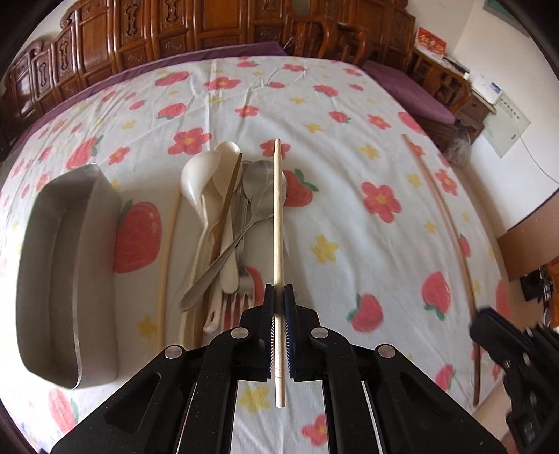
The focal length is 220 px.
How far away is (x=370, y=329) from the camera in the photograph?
16.2 cm

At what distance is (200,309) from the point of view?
149mm

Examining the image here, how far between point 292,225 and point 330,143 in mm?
136

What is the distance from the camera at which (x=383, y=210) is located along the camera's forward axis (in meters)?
0.217

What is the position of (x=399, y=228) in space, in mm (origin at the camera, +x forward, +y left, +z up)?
(210, -132, 10)

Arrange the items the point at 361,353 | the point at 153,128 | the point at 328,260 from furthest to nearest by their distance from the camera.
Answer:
the point at 153,128 → the point at 328,260 → the point at 361,353

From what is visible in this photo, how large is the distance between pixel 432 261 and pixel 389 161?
146 mm

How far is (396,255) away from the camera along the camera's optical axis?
195 millimetres

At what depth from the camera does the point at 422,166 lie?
10.56 inches

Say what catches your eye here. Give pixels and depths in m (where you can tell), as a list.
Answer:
- pale wooden chopstick (277, 216): 0.142 m
- grey metal container (66, 265)
- dark chopstick (456, 237): 0.217 m

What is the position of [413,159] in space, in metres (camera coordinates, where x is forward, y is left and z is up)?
(0.271, -0.209, 0.121)

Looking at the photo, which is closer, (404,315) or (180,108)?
(404,315)

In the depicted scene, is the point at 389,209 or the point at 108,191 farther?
the point at 389,209

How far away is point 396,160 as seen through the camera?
0.855 feet

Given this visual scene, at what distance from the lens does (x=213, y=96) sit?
0.286m

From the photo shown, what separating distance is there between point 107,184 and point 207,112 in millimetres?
179

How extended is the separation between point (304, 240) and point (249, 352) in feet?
0.423

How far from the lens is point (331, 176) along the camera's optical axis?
0.750 ft
